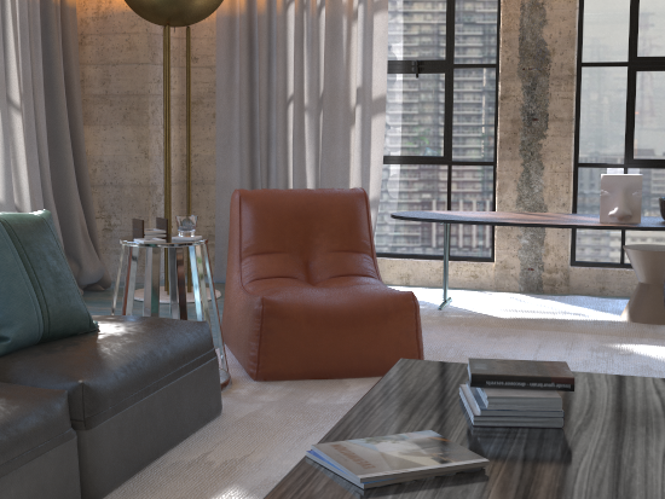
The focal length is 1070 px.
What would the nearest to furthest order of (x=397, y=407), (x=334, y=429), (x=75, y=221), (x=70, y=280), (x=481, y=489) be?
(x=481, y=489)
(x=334, y=429)
(x=397, y=407)
(x=70, y=280)
(x=75, y=221)

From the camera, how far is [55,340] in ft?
10.9

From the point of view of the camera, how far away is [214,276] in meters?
7.16

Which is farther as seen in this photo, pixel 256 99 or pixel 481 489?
pixel 256 99

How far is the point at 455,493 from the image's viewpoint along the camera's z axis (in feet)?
7.39

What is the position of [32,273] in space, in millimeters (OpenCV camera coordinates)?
(-932, 75, 3277)

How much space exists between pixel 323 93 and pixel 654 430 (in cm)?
447

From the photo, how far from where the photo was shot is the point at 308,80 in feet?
22.8

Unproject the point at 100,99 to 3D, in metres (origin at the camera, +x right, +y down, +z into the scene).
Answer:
(-1.54, -1.00, 7.02)

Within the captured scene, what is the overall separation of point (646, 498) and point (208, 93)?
5.56 m

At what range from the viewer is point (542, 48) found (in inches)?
265

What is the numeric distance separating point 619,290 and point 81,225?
3363 mm

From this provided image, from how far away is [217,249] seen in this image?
7181mm

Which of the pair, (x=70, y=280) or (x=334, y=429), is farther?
(x=70, y=280)

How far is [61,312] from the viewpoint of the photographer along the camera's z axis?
3.32 m

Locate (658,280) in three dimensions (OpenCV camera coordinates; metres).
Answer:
(1.74, 0.17, 5.87)

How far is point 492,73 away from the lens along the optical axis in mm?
6916

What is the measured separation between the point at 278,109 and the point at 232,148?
44 centimetres

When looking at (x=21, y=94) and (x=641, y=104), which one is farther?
(x=641, y=104)

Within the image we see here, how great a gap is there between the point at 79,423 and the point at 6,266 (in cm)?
58

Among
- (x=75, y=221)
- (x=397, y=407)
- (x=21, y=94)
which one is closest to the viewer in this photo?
(x=397, y=407)

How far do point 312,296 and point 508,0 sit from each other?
3.06 metres

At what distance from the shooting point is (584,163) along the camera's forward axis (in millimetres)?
6823
